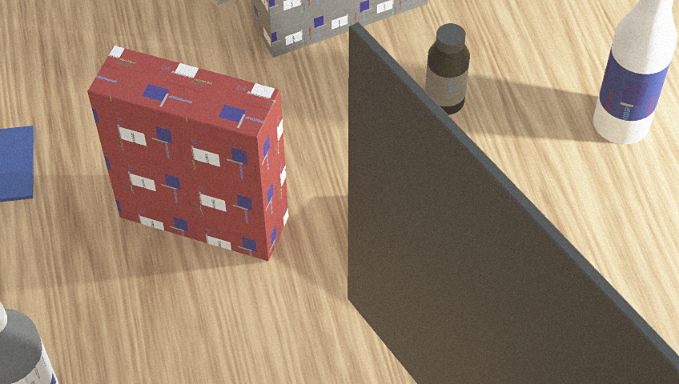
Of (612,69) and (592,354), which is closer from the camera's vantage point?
(592,354)

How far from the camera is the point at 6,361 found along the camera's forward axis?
3.526 feet

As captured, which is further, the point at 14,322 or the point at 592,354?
the point at 14,322

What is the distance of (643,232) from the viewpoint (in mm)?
1296

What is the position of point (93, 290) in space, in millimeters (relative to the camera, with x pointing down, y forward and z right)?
(97, 1259, -241)

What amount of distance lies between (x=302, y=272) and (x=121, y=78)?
0.884 ft

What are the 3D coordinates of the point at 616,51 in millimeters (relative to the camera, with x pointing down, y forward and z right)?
(-138, 1267, 273)

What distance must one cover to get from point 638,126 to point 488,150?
15.6cm

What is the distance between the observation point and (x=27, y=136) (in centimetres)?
136.1

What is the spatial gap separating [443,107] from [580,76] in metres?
0.163

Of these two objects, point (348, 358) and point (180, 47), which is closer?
point (348, 358)

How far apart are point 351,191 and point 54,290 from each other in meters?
0.387

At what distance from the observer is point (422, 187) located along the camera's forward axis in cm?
89.7

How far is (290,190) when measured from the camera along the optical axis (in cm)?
132.6

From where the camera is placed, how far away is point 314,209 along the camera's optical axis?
51.69 inches

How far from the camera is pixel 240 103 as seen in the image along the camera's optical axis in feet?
3.713

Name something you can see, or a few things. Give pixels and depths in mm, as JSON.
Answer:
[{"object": "bottle", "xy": [448, 68], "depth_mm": 1321}]

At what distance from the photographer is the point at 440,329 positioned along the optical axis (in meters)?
1.004
